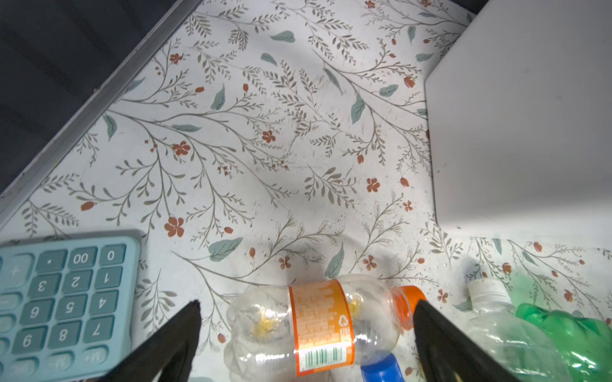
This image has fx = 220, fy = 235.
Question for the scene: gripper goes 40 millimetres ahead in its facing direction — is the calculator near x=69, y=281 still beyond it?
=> Yes
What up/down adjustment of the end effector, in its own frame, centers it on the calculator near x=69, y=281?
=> 47 millimetres down
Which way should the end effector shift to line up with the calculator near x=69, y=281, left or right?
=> Left
